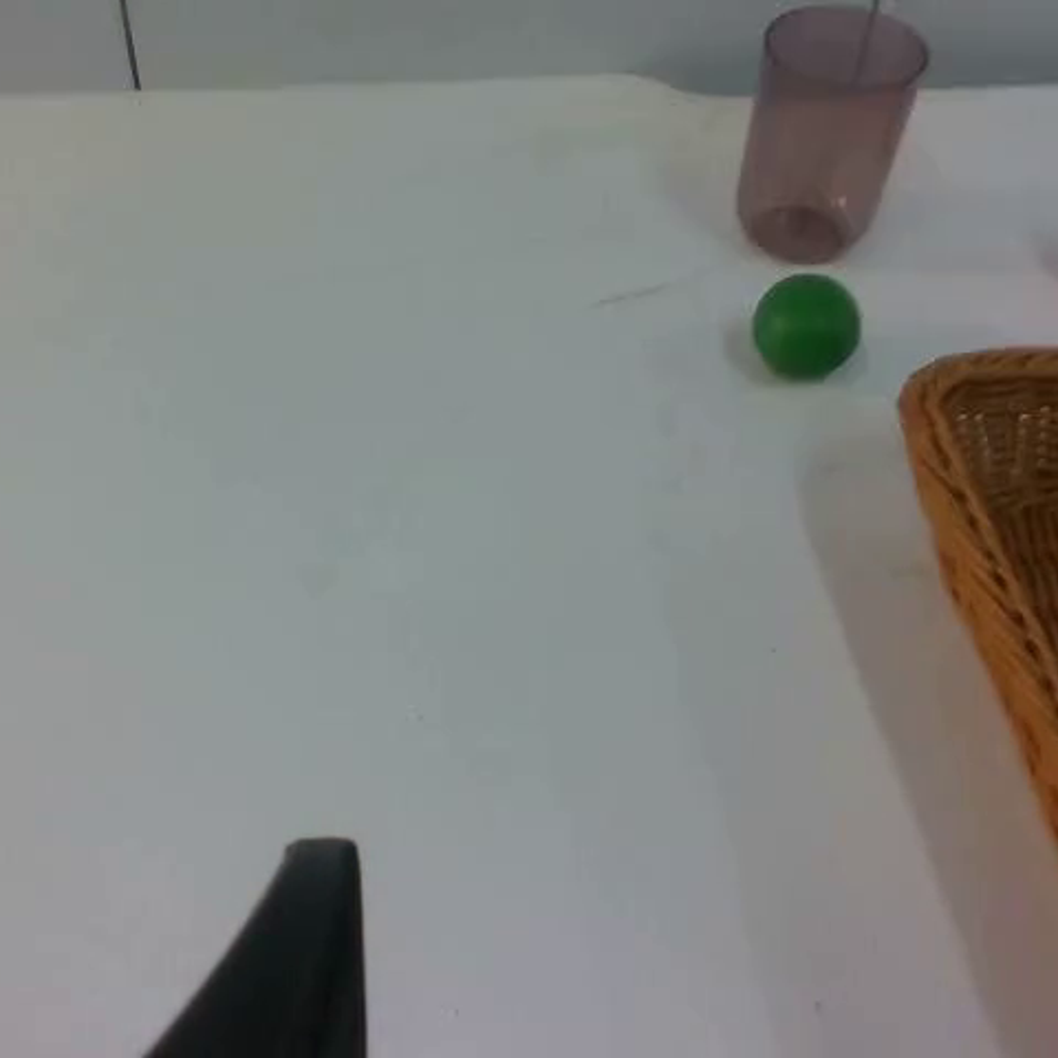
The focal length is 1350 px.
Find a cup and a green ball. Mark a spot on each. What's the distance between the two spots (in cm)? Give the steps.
Cup: pixel (840, 71), depth ≈ 63.8 cm
Green ball: pixel (807, 314), depth ≈ 58.6 cm
Gap across the image ≈ 12.6 cm
Depth gap = 63.8 - 58.6 = 5.2 cm
Distance = sqrt(gap across the image^2 + depth gap^2) = sqrt(12.6^2 + 5.2^2) = 13.6 cm
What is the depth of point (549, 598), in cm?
52.0
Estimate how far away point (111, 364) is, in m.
0.620
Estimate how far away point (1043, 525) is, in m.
0.532
